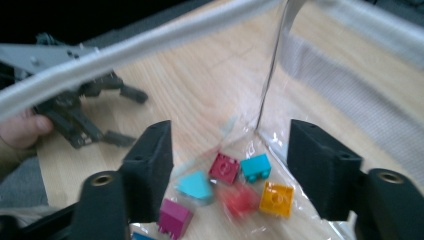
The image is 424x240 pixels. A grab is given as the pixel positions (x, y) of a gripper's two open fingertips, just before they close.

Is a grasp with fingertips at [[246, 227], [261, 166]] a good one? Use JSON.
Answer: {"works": false, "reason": "blocked"}

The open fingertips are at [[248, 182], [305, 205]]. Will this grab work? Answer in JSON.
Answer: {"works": false, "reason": "blocked"}

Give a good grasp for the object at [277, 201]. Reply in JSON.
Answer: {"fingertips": [[249, 193], [299, 209]]}

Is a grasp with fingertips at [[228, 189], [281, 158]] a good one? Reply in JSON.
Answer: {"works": true}

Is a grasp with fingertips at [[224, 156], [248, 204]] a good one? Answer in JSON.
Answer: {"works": false, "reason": "slips"}

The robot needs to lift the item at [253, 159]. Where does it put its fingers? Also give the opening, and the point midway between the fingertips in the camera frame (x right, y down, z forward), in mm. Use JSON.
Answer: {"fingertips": [[248, 155], [260, 191]], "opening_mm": 46, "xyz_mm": [52, 65, 267]}

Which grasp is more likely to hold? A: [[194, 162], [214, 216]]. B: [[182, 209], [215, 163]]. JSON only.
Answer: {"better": "A", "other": "blocked"}

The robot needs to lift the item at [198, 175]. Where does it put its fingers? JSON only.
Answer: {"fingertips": [[168, 180], [226, 202]]}

